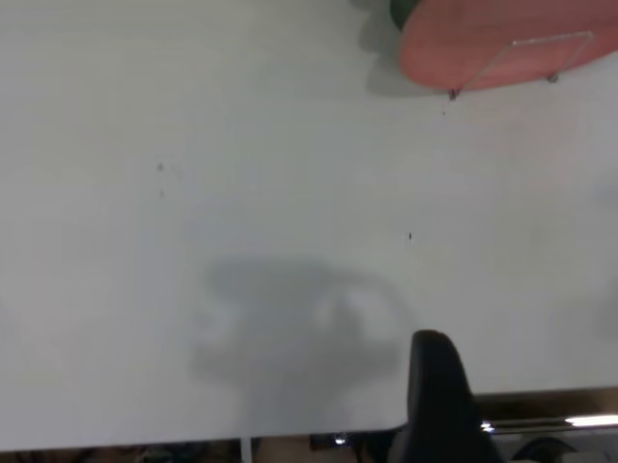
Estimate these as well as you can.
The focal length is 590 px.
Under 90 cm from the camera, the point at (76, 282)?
Yes.
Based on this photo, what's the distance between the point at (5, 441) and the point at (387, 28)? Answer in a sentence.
From the point at (5, 441) to the point at (387, 28) it is 47 cm.
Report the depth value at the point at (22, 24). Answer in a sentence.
The picture puts the point at (22, 24) at a depth of 51 cm.
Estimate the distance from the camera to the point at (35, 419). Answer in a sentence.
The point at (35, 419) appears at a camera distance of 49 cm.
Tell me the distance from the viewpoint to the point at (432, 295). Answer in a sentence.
The camera depth at the point at (432, 295) is 49 cm.
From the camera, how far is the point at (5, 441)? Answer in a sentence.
The z-distance from the camera to the point at (5, 441) is 49 cm.
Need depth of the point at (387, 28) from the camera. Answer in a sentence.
In this image, the depth of the point at (387, 28) is roughly 50 cm.
